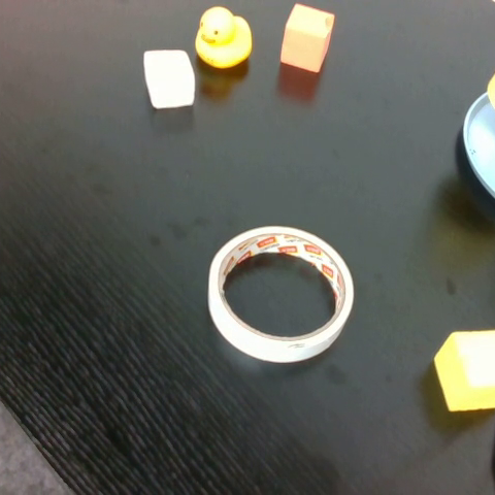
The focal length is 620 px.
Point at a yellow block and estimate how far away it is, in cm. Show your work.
Position in the image: (479, 369)
Endpoints: (467, 331), (491, 409)
Size in pixels = sqrt((491 - 467)^2 + (409 - 331)^2) = 82 px
Actual size: about 4.9 cm
Distance = focal length * actual size / size in pixels = 620 * 4.9 / 82 = 37.0 cm
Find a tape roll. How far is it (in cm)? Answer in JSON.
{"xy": [279, 294], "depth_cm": 38.7}
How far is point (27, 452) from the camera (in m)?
0.31
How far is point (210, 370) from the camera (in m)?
0.35
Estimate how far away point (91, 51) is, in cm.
48.5
